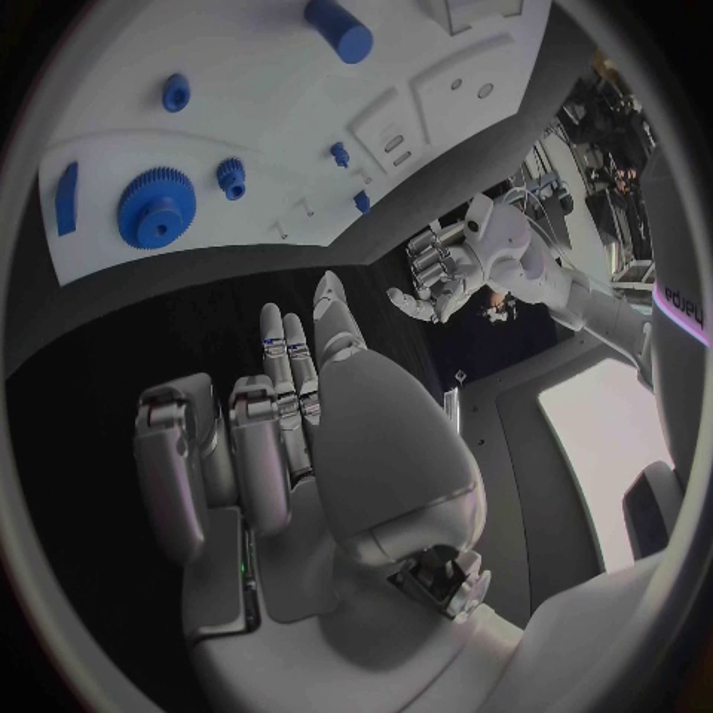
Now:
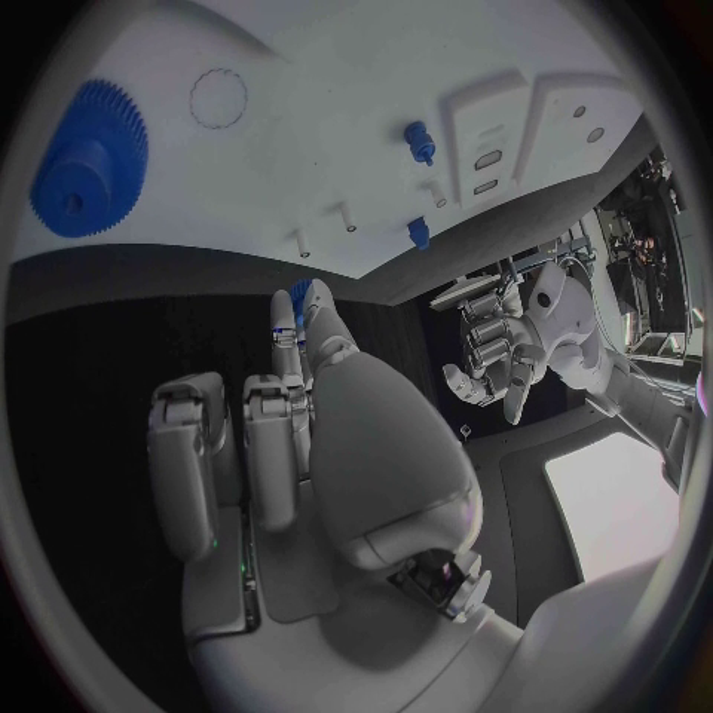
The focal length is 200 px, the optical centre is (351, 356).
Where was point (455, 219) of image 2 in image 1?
[391, 184]
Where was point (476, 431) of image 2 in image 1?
[469, 374]
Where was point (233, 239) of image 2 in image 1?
[238, 236]
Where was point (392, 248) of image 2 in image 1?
[348, 217]
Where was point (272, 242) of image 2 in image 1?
[261, 233]
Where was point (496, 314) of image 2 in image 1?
[435, 245]
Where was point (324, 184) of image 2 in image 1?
[289, 192]
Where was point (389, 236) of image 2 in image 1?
[341, 210]
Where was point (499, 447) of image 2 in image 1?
[495, 387]
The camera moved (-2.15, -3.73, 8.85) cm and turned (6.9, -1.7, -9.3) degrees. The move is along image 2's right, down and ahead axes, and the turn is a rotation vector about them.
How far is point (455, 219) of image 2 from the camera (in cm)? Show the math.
In image 1: (391, 184)
Lens distortion: too large to triangulate
Estimated depth ≈ 20.2 cm
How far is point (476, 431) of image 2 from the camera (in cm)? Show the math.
In image 1: (469, 374)
Lens distortion: too large to triangulate
Estimated depth ≈ 295.3 cm
